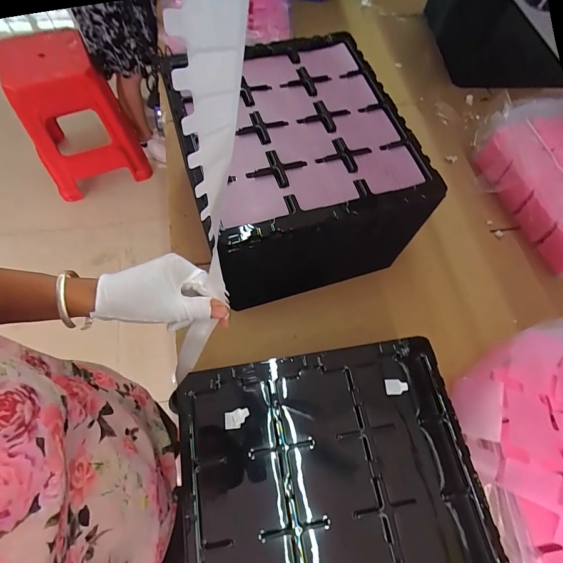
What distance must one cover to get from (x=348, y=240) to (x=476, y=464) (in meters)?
0.37

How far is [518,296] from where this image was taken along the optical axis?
2.587 ft

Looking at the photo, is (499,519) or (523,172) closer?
(499,519)

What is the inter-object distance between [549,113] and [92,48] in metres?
1.73

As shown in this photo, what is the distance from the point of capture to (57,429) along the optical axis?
0.783ft

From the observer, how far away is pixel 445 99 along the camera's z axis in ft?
3.22

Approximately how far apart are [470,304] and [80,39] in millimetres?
1891

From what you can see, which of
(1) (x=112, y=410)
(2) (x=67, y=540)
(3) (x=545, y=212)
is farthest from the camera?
(3) (x=545, y=212)

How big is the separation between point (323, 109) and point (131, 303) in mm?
436

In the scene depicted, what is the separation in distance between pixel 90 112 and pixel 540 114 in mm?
1662

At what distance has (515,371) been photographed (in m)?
0.57

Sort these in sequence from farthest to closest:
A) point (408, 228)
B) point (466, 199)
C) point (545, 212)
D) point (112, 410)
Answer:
point (466, 199) → point (545, 212) → point (408, 228) → point (112, 410)

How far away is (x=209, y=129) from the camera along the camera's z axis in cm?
17.9

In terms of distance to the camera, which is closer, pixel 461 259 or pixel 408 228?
pixel 408 228

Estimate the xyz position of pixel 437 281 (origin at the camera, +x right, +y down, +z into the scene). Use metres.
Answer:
(0.368, 0.001, 0.825)

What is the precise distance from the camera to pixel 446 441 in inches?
17.04

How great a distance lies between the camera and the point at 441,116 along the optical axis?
944 mm

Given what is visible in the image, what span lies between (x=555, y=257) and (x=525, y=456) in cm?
45.5

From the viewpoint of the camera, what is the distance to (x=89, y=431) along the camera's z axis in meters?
0.34

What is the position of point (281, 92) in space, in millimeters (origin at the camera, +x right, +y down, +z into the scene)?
(-1, -324, 599)

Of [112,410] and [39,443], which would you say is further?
[112,410]

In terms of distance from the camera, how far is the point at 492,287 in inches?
31.74

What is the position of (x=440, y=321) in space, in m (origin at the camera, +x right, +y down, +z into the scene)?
(0.382, 0.097, 0.843)
